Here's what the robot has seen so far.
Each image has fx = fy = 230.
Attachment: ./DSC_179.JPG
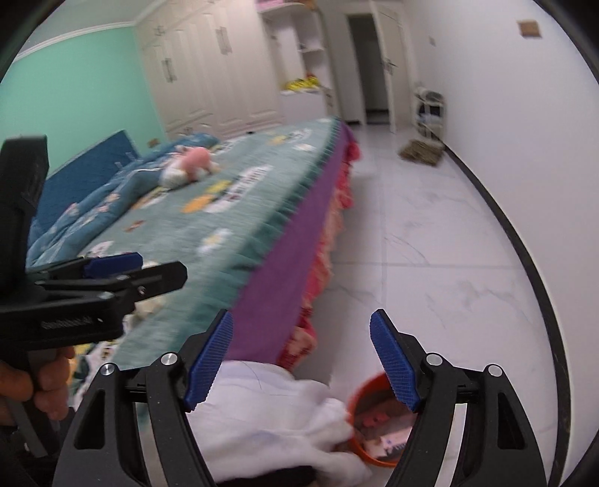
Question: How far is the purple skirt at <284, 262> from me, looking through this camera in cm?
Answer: 44.4 centimetres

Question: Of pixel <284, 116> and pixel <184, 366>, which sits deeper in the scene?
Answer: Pixel <284, 116>

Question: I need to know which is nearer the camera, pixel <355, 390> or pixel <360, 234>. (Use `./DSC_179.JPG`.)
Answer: Pixel <355, 390>

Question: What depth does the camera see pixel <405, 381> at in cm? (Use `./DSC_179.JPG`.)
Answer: 7.0 centimetres

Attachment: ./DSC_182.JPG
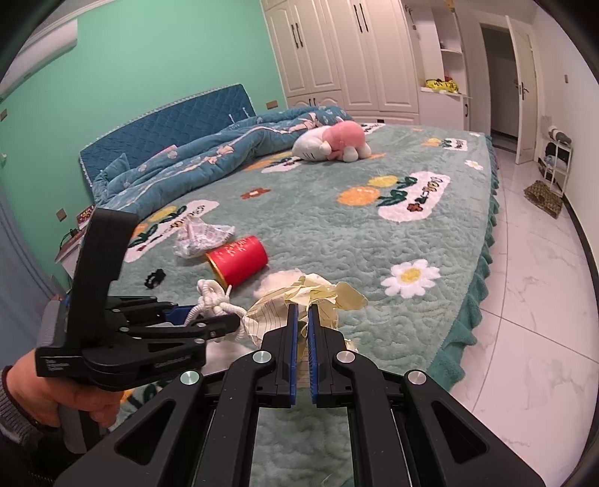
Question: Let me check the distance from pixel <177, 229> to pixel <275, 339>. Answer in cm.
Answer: 58.2 centimetres

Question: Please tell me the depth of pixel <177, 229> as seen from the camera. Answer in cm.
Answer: 56.9 centimetres

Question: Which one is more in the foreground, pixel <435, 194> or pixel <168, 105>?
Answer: Pixel <435, 194>

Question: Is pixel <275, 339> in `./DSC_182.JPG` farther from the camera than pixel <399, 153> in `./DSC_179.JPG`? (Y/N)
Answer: N

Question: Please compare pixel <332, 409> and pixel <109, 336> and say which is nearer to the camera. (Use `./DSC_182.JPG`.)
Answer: Pixel <109, 336>

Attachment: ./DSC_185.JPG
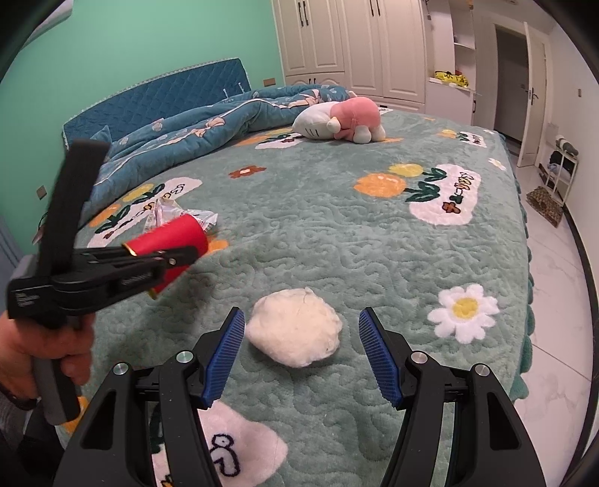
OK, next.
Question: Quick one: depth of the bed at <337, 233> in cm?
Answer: 28.0 centimetres

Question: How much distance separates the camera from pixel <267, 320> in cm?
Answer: 17.8 centimetres

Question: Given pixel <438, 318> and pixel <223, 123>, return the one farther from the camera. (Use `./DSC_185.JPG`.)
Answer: Pixel <223, 123>

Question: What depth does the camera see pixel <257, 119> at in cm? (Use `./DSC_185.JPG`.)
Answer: 79.8 centimetres

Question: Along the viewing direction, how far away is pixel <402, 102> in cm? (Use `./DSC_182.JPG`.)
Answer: 160.3 centimetres

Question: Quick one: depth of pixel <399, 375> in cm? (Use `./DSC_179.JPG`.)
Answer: 7.5 centimetres

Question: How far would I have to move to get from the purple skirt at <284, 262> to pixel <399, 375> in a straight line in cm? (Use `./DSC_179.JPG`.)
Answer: 37.6 centimetres

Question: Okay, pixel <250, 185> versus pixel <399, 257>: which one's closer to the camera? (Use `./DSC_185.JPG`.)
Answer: Pixel <399, 257>

